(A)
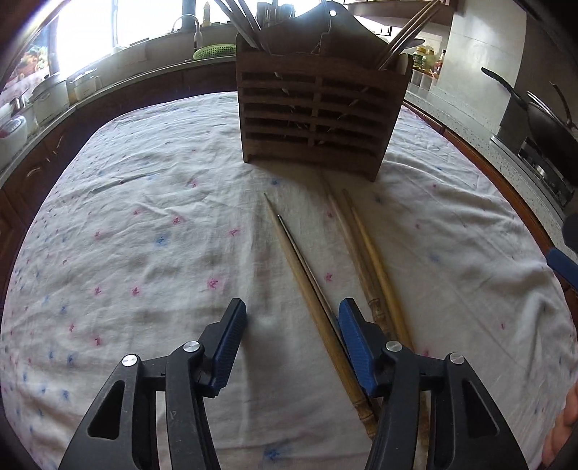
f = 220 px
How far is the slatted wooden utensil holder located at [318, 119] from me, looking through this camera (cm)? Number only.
19.0
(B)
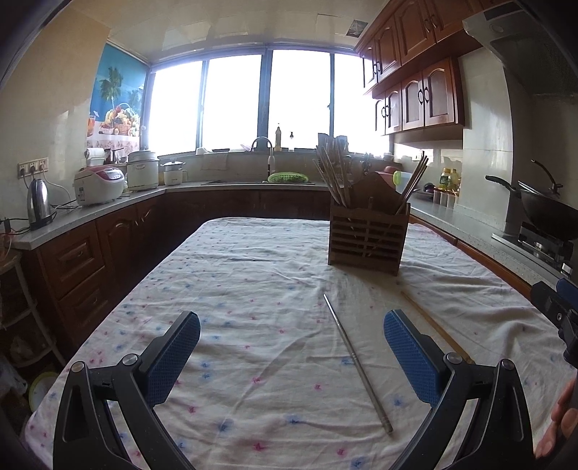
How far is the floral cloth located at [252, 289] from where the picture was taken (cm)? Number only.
36.9
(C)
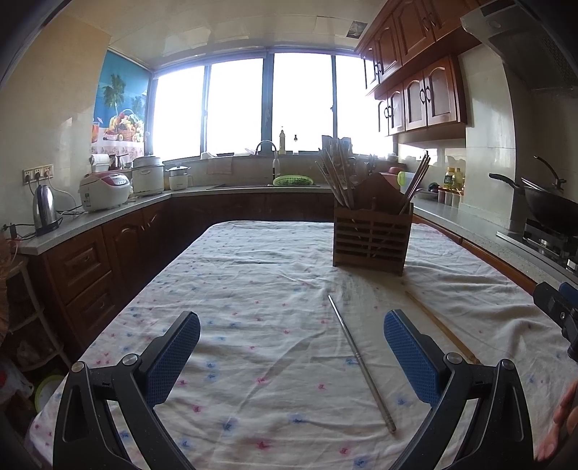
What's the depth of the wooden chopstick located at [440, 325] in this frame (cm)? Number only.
24.6
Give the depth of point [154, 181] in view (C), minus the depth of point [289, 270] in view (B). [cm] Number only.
104.2
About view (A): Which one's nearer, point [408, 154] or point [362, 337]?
point [362, 337]
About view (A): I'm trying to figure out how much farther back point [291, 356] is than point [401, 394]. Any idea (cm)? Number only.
6.9
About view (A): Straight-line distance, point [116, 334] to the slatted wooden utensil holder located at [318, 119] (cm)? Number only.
24.6
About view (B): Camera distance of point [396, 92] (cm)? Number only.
139.2
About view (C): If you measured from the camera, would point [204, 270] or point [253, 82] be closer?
point [204, 270]
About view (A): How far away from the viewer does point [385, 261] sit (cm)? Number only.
16.6
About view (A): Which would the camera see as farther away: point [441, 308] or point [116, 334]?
point [441, 308]
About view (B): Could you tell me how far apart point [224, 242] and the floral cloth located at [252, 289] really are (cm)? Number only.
24.6
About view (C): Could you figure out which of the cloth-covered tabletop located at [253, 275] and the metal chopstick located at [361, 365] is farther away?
cloth-covered tabletop
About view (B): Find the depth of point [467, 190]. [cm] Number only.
86.0
